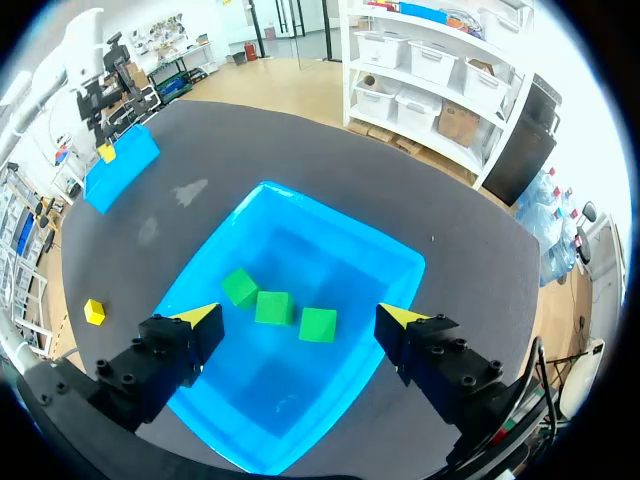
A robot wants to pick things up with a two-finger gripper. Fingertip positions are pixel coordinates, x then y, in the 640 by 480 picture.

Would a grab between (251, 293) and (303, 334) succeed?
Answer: No

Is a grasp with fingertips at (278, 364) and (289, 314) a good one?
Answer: No

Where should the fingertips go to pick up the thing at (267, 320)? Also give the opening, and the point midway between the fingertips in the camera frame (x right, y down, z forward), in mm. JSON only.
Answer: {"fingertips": [[273, 336], [284, 286]], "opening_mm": 52, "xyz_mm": [-28, 77, 199]}

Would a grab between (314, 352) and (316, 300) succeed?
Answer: Yes

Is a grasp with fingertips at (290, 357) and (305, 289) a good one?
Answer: No

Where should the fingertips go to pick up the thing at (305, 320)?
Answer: [[318, 305], [318, 347]]

